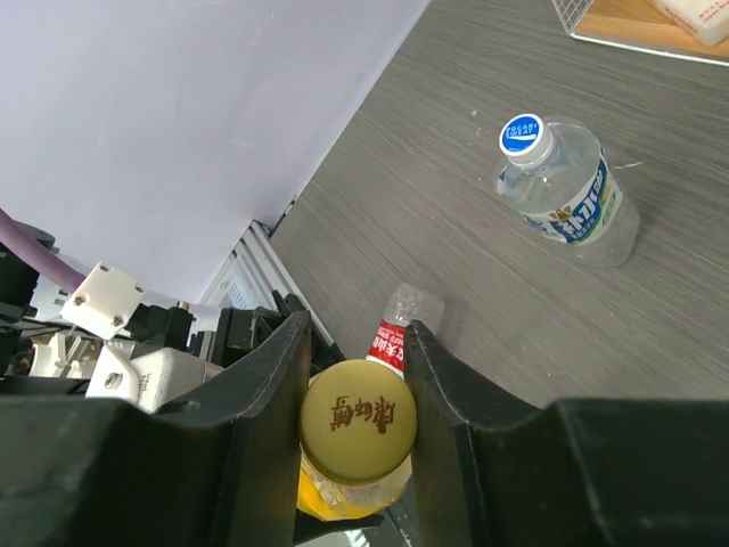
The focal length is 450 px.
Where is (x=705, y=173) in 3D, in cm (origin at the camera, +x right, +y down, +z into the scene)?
(29.3, -8.6, 38.1)

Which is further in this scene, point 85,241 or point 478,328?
point 85,241

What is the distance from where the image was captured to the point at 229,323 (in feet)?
0.693

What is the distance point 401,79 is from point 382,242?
26.4cm

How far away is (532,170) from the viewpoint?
0.959 feet

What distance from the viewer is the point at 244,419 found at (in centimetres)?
6.7

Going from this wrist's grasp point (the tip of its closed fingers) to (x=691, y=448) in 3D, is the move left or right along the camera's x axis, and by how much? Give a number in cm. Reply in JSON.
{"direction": "right", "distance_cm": 2.6}

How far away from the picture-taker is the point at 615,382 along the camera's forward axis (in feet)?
1.259

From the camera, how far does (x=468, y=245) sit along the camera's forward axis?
519 mm

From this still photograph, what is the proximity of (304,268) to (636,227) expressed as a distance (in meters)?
0.461

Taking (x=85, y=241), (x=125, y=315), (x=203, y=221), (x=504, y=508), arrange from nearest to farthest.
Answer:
(x=504, y=508), (x=125, y=315), (x=85, y=241), (x=203, y=221)

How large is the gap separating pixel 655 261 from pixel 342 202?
1.416 ft

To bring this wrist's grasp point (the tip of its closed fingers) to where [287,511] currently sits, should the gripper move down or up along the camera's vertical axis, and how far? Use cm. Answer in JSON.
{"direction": "down", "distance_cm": 3.8}

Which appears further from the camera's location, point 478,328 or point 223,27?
point 223,27

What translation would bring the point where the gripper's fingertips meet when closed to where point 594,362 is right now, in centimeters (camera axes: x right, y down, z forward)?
(20.8, 6.3, 25.0)

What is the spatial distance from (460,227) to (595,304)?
0.586ft

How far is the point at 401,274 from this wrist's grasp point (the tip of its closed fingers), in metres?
0.428

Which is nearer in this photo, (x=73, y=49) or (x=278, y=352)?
(x=278, y=352)

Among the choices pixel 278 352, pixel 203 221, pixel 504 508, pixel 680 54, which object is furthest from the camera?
pixel 203 221

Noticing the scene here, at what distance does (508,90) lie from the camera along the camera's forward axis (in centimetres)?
54.1

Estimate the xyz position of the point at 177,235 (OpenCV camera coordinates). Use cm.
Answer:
(-33.5, -6.7, 78.7)

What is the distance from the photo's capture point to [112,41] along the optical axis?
1.900 feet

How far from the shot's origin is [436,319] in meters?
0.493

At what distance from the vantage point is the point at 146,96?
634mm

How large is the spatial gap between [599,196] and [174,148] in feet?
2.033

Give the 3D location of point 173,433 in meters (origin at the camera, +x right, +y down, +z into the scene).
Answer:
(-0.019, 0.016, 0.045)

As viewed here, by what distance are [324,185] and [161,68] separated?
0.285m
